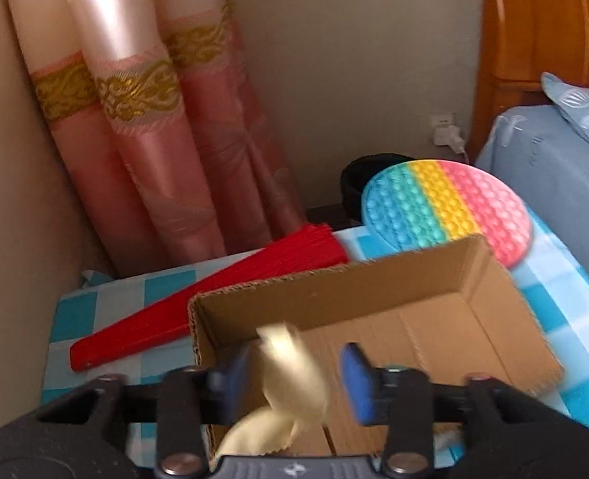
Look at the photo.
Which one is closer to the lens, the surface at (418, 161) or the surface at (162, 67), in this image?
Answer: the surface at (162, 67)
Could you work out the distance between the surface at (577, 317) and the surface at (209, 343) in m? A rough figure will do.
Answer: 0.34 meters
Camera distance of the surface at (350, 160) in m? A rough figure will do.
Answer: 1.15 meters
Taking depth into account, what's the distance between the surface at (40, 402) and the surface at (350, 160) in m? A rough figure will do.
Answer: 1.04 meters
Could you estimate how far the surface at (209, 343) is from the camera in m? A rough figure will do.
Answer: 0.27 meters
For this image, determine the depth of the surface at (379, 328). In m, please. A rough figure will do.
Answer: 0.31 meters
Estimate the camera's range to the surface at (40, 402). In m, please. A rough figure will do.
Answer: 0.28 meters
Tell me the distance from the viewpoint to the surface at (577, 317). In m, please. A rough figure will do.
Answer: 0.29 meters
